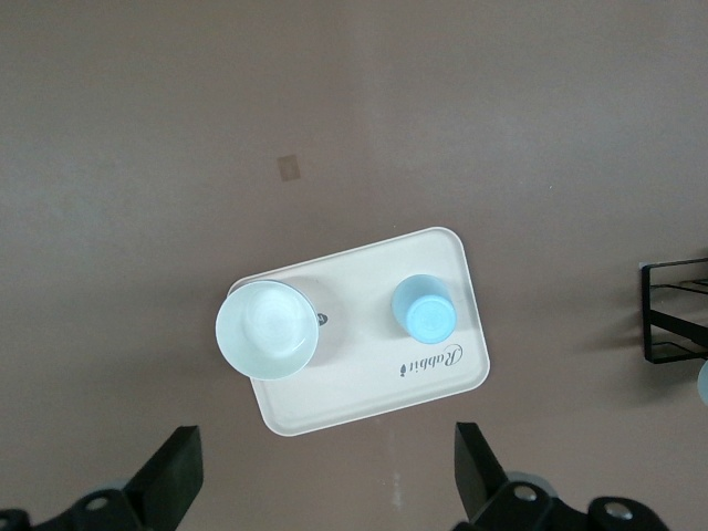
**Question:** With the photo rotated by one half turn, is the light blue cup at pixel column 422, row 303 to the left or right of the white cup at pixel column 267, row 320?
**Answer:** Left.

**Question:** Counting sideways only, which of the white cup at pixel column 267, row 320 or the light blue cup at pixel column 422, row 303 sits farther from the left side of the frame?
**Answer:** The light blue cup.

